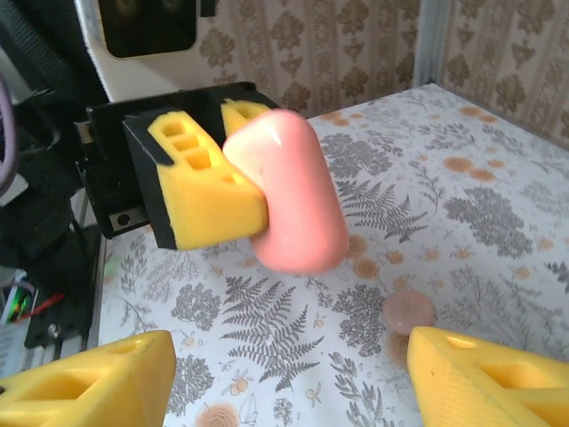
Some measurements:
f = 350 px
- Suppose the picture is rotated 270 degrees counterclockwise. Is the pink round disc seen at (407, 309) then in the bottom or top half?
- bottom
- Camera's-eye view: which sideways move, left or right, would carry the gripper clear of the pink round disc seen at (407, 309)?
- left
